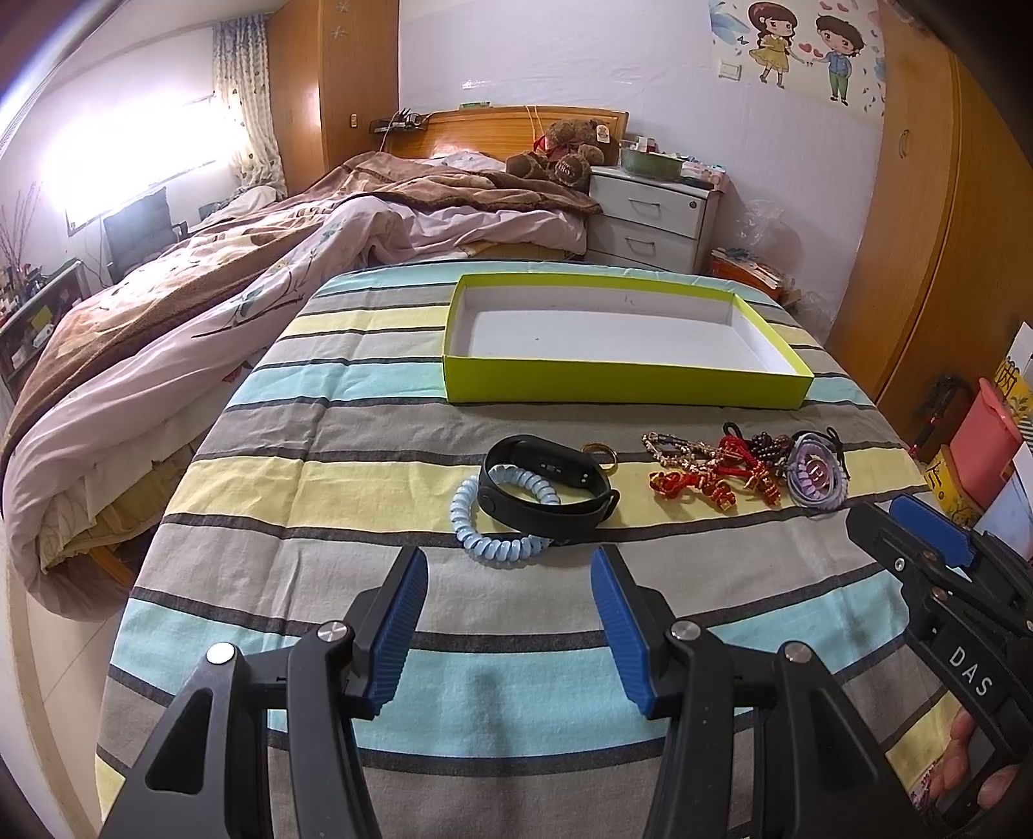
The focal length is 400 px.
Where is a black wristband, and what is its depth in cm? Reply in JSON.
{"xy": [561, 464], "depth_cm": 20.2}
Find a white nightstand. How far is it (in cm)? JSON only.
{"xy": [651, 222], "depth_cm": 106.5}
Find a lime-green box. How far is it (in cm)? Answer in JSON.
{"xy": [521, 336], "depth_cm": 31.1}
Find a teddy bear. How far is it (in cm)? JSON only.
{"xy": [565, 155], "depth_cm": 104.4}
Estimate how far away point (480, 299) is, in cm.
34.9
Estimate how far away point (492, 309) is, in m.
0.348
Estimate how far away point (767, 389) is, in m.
0.247
